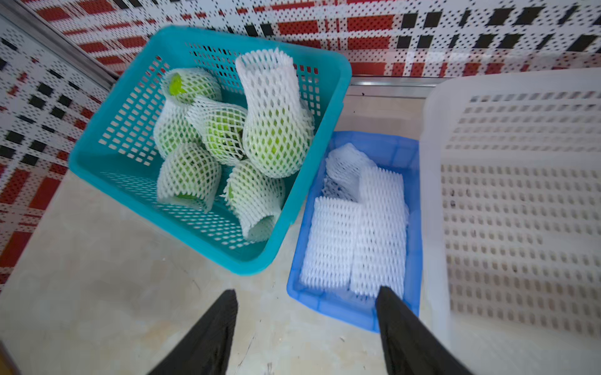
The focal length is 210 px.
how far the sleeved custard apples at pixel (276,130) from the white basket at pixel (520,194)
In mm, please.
310 mm.
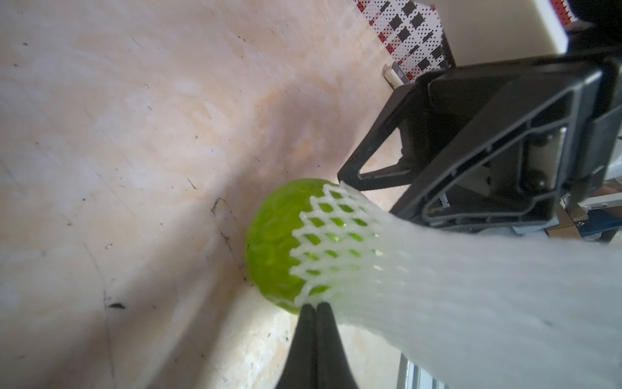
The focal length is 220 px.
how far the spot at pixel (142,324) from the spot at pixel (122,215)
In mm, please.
51 mm.
